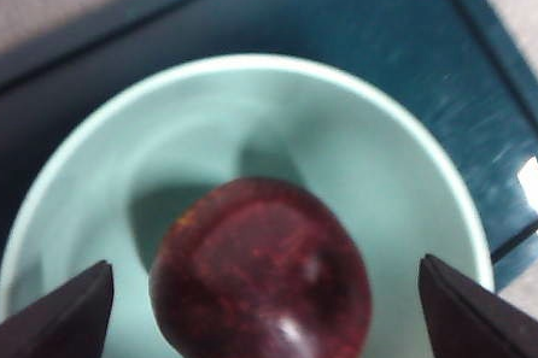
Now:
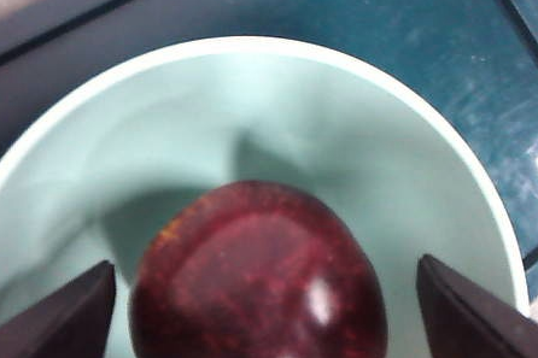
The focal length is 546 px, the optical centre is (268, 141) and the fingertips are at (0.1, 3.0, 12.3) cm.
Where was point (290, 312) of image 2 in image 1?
[291, 280]
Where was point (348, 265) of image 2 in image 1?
[338, 244]
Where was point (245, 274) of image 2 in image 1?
[253, 250]
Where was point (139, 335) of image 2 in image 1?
[161, 304]
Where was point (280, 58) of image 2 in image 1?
[277, 73]
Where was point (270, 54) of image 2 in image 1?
[270, 71]
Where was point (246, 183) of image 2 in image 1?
[250, 179]
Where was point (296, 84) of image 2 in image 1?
[291, 95]
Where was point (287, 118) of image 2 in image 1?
[285, 123]
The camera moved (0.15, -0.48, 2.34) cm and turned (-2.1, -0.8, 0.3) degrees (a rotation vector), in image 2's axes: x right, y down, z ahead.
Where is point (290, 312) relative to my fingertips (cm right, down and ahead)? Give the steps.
Match in image 1: (291, 280)
Lens distortion: small
With the camera's turn undone = (291, 280) rotated by (2.1, 0.8, -0.3) degrees = (299, 259)
Disparity in y = 259 − 312 = -53 px
Pixels from centre = 259 − 141 = 118 px
Depth = (focal length × move down − pixels from centre × move ahead) / disparity = (546 × (-0.48) − 118 × 2.34) / (-53) = (-262.08 − 276.12) / (-53) = -538.2 / (-53) = 10.2 cm
Right of the camera = (x − centre x) × depth / focal length = (290 − 268) × 10.2 / 546 = 0.4 cm
Down from the camera = (y − centre y) × depth / focal length = (312 − 141) × 10.2 / 546 = 3.2 cm
From the fingertips = (right, down, depth) − fingertips = (0.4, 3.2, 10.2) − (0.1, 3.0, 12.3) = (0.3, 0.2, -2.1) cm
Is that point where the fingertips would close? yes
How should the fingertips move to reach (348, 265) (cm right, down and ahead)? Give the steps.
Match in image 1: (338, 244)
Lens distortion: small
With the camera's turn undone = (338, 244) rotated by (2.1, 0.8, -0.3) degrees = (346, 223)
Disparity in y = 223 − 265 = -42 px
Pixels from centre = 223 − 141 = 82 px
Depth = (focal length × move down − pixels from centre × move ahead) / disparity = (546 × (-0.48) − 82 × 2.34) / (-42) = (-262.08 − 191.88) / (-42) = -453.96 / (-42) = 10.8 cm
Right of the camera = (x − centre x) × depth / focal length = (348 − 268) × 10.8 / 546 = 1.6 cm
Down from the camera = (y − centre y) × depth / focal length = (265 − 141) × 10.8 / 546 = 2.5 cm
From the fingertips = (right, down, depth) − fingertips = (1.6, 2.5, 10.8) − (0.1, 3.0, 12.3) = (1.5, -0.5, -1.5) cm
Is that point where the fingertips would close? maybe
